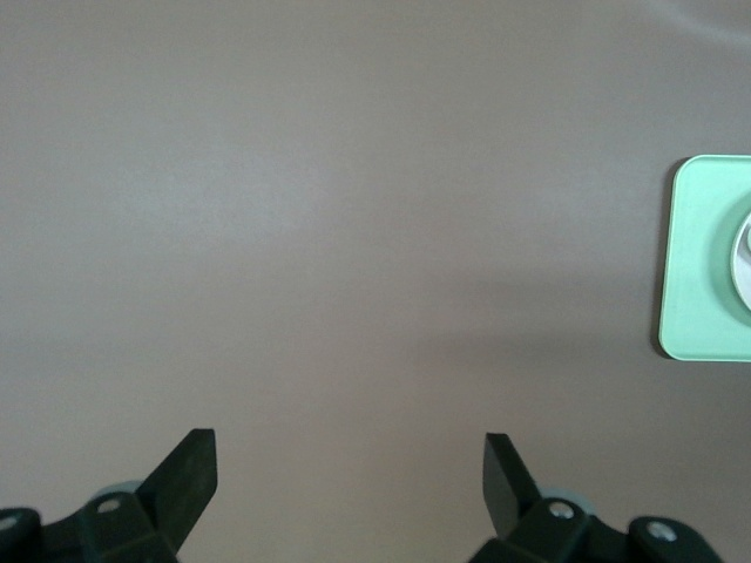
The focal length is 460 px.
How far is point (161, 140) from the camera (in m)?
0.575
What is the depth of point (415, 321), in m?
0.600
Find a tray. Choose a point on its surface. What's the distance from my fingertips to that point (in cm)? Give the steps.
Where the fingertips would meet: at (350, 458), depth ≈ 16.4 cm
Tray: at (705, 319), depth ≈ 59.7 cm
Forward = object depth - fingertip depth = 59.7 - 16.4 = 43.3 cm
Right of the fingertips ≈ 44.3 cm
Down from the fingertips ≈ -1.8 cm
Distance = √(forward² + right² + down²) = √(43.3² + 44.3² + (-1.8)²) = 62.0 cm
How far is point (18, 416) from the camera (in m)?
0.610
